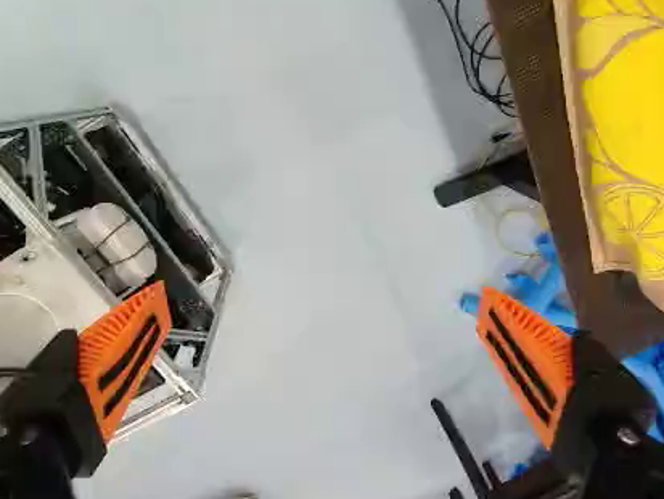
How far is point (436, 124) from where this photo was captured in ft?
3.546

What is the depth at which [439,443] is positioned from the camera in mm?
1558

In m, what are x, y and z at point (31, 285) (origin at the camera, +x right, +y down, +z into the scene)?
(-0.419, 0.050, 0.528)

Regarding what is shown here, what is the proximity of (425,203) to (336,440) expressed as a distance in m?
0.947

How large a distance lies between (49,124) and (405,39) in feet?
2.780

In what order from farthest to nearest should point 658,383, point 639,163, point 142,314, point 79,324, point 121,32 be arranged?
point 658,383 → point 121,32 → point 79,324 → point 639,163 → point 142,314

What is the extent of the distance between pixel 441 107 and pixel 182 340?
34.99 inches

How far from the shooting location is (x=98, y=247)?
0.628 meters

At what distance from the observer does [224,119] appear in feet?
3.346

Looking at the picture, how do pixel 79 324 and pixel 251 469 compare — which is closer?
pixel 79 324

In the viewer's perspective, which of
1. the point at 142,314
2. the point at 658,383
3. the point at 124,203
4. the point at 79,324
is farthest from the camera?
the point at 658,383

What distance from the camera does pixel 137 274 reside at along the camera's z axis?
65.3 cm

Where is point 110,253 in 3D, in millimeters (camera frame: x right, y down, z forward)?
(-369, 7, 632)

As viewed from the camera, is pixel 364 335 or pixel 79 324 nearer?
pixel 79 324

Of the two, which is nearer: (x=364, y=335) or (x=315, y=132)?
(x=315, y=132)

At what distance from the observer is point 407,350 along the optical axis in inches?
54.11

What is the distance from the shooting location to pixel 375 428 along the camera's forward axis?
149.8cm

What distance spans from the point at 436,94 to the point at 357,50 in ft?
0.830

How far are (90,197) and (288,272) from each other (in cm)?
62.9

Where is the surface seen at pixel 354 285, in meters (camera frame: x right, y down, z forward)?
(0.071, 0.115, 1.256)

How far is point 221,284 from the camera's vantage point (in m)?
1.053

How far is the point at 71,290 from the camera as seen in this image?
0.528 metres

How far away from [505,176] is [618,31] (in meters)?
0.726
